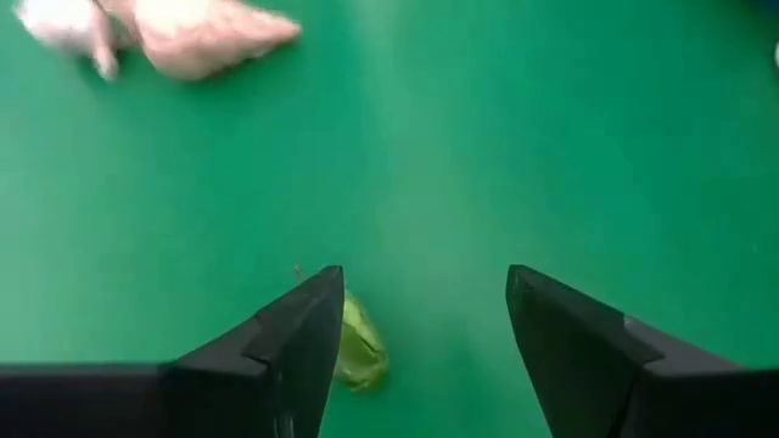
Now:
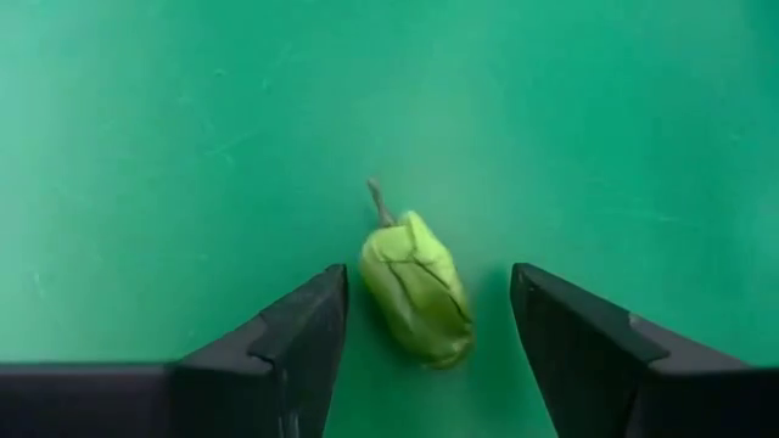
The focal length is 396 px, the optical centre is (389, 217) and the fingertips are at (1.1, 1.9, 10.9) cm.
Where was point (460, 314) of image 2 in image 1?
[369, 347]
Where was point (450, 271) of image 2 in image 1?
[357, 317]
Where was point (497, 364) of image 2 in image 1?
[412, 381]
